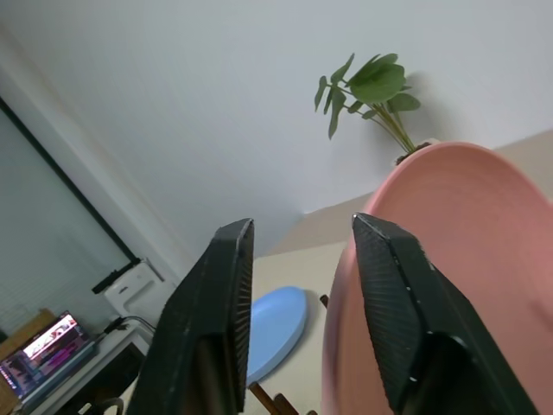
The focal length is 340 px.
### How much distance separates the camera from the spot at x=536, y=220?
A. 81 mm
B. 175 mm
B.

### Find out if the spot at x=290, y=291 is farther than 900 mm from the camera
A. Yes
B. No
B.

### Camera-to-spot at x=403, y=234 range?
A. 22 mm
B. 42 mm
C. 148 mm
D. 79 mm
D.

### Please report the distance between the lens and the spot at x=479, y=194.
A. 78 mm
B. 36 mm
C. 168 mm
C.

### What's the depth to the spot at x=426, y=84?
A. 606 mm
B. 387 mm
A.

